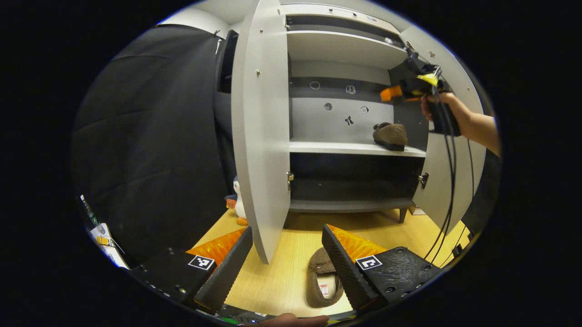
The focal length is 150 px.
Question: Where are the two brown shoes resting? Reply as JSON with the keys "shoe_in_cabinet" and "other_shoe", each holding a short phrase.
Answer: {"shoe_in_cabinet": "on the middle shelf", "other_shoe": "on the light wooden surface in front of the cabinet"}

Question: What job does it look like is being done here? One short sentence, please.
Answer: Shoes seem to be getting moved into or out of an open cabinet with hand-held grippers.

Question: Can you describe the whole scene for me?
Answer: A fisheye view shows a white cabinet with its doors open, standing on a light wooden surface, with a brown shoe on one of its shelves and another in front of it. Black gripper jaws with orange parts and square markers reach in from the bottom, while a hand on the right holds another black and orange device. Dark fabric hangs on the left, and a penguin figure peeks out beside the cabinet's left door.

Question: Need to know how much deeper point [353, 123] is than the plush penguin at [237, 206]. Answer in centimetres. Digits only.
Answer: 10.8

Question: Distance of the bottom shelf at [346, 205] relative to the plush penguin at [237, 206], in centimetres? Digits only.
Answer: 36.6

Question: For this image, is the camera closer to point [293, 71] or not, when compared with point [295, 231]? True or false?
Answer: false

